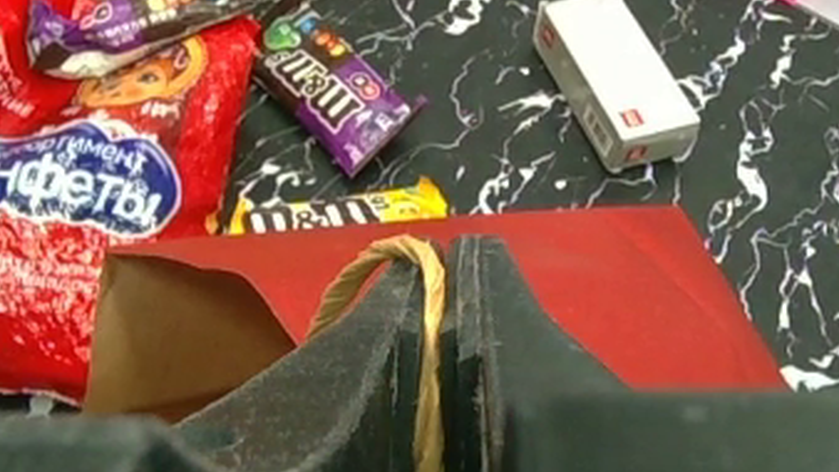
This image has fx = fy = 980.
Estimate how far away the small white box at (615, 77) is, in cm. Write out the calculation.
True size ~ 6.1 cm
Edges: (571, 104), (656, 53)
Size in the image = sqrt((656 - 571)**2 + (104 - 53)**2) = 99 px
Depth = focal length * true size / size in the image = 980 * 6.1 / 99 = 60.4 cm
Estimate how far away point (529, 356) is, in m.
0.097
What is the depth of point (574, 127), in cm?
60.1
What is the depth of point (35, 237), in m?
0.423
